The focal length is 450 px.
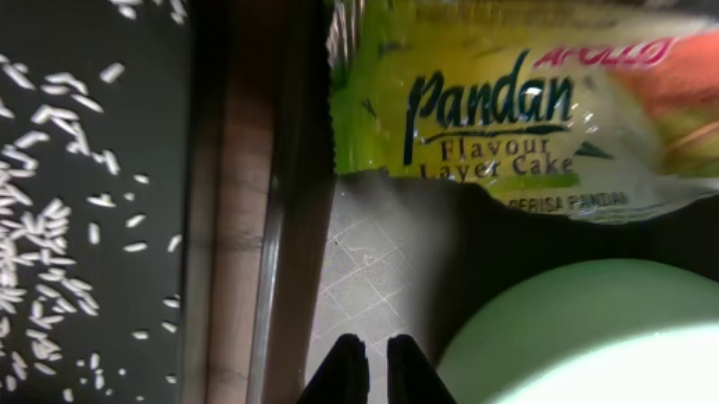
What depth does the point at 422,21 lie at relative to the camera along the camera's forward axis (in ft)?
0.310

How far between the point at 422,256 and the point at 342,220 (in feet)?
0.085

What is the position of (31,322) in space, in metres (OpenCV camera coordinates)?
(-0.101, 0.037, 0.141)

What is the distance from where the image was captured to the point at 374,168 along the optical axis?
0.109m

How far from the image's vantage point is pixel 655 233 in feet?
0.399

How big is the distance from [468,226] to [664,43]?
0.208 feet

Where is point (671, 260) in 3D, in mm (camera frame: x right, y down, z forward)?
(88, 17, 125)

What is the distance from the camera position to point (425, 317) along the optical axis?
0.137 metres

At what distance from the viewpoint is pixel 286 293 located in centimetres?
12.9

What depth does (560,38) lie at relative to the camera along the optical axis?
101mm

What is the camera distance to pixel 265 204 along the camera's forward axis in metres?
0.124

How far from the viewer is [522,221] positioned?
12.2 centimetres

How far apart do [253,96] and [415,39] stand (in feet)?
0.143

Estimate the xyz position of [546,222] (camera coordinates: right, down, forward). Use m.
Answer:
(0.051, 0.006, 0.123)

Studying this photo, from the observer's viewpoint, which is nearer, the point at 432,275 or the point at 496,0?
the point at 496,0

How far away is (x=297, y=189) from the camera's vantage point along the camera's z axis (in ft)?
0.396

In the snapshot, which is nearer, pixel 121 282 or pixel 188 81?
pixel 188 81

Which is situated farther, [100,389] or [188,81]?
[100,389]

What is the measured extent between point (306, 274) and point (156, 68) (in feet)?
0.215

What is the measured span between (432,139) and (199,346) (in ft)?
0.323

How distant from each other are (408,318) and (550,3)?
93 mm
